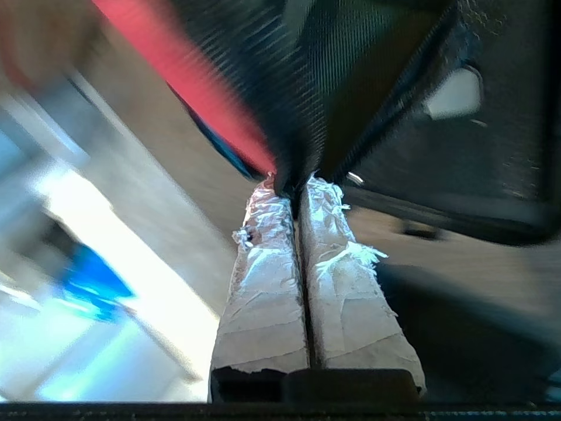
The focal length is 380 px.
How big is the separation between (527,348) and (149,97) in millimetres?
728

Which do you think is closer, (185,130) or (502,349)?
(502,349)

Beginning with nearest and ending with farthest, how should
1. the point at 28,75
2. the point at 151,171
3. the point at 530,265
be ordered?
1. the point at 530,265
2. the point at 28,75
3. the point at 151,171

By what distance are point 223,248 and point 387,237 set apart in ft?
1.518

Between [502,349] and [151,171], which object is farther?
[151,171]

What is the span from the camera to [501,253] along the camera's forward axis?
1.557 ft

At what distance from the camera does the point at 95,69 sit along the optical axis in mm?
744

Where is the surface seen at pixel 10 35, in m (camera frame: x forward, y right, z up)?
(0.501, -0.373, 0.242)

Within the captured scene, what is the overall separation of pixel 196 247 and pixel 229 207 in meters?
0.277

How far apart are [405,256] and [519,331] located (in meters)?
0.183

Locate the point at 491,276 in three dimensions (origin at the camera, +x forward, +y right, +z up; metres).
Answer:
(0.508, 0.274, -0.086)

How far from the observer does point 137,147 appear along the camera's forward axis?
859mm

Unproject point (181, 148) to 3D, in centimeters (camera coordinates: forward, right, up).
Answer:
(75.0, -20.0, 12.3)

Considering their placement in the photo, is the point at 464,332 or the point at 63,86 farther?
the point at 63,86

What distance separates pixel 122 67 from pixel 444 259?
633 mm

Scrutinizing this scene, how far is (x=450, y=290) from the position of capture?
0.570m

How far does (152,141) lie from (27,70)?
0.837 ft

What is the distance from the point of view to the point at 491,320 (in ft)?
1.832

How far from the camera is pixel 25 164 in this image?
0.789 meters

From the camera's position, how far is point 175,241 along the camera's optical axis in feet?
3.519

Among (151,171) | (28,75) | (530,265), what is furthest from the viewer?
(151,171)

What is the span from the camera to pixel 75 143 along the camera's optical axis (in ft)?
2.462

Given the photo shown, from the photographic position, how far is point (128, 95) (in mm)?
735
